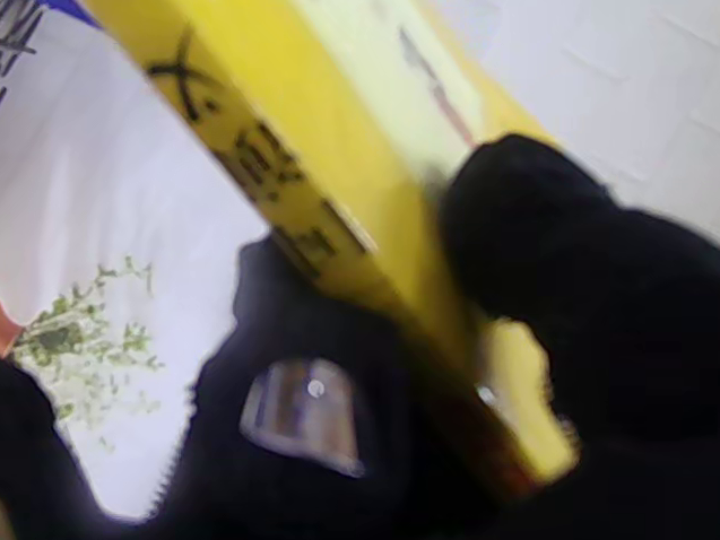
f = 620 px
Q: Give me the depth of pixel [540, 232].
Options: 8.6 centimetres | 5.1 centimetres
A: 8.6 centimetres
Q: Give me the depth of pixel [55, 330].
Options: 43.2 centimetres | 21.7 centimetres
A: 43.2 centimetres
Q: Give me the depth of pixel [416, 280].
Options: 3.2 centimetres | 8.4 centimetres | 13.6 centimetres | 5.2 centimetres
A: 8.4 centimetres
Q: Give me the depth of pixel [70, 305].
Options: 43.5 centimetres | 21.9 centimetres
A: 43.5 centimetres
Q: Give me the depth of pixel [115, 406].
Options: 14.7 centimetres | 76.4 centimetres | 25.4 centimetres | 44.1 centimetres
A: 44.1 centimetres
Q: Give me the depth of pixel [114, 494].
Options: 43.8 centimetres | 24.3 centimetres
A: 43.8 centimetres
